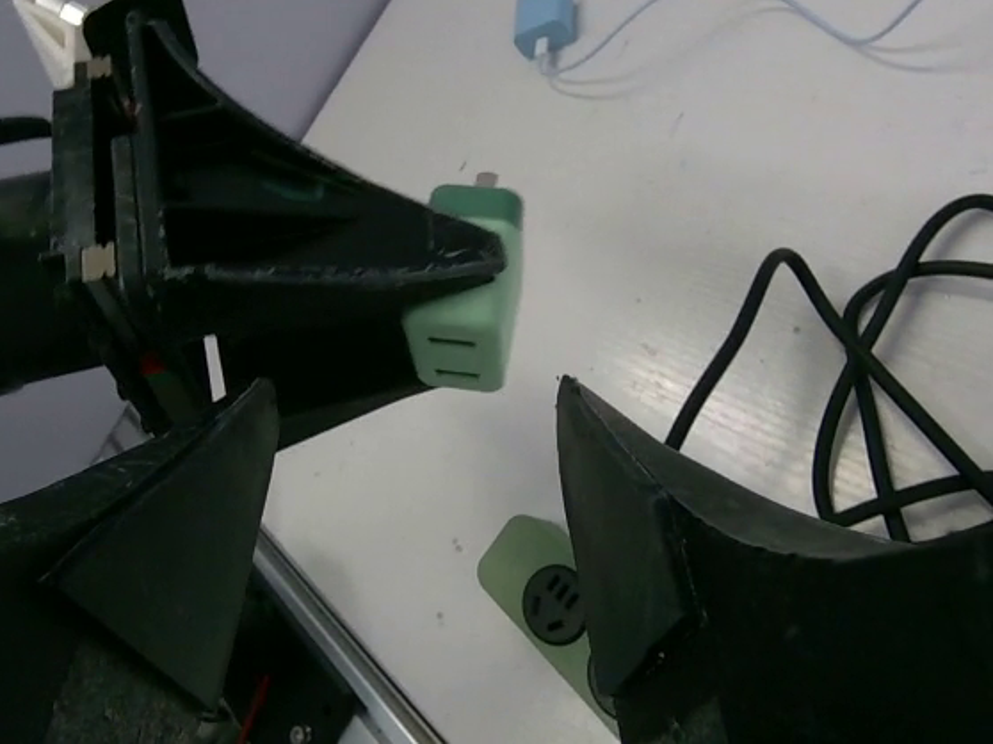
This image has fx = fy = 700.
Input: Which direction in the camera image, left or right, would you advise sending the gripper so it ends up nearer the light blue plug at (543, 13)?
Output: Right.
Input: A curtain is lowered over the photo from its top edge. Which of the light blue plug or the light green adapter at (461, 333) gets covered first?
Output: The light blue plug.
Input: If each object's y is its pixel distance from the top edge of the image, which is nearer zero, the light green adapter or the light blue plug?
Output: The light blue plug.
